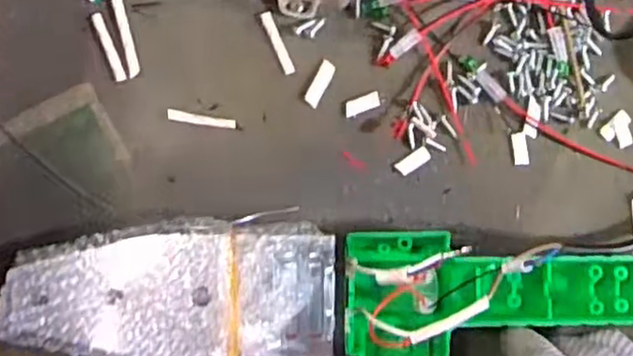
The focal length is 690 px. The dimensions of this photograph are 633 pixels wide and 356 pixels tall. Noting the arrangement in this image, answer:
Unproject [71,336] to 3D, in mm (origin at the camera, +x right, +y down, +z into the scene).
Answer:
(-112, 74, 344)

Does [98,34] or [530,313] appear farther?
[98,34]

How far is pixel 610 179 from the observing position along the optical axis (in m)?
0.359

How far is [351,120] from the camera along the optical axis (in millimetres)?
362

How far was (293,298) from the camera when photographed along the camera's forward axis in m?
0.328

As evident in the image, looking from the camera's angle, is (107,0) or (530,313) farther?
(107,0)

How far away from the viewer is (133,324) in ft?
1.112

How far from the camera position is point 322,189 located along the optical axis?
1.181 feet

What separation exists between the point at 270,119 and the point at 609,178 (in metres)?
0.187

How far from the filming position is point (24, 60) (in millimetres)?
362

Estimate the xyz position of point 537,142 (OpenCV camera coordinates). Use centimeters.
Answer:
(12.1, -1.9, 36.0)

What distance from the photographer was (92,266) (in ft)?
1.125

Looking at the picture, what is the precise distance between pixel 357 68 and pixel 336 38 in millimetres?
19

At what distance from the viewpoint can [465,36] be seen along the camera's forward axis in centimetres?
36.3

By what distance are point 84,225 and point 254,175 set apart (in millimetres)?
85

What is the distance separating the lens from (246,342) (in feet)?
1.083

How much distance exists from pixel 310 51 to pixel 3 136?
154 millimetres

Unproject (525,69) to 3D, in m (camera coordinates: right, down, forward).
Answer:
(0.114, -0.060, 0.362)

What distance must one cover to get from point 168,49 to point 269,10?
55mm

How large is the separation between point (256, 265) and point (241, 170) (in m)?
0.057
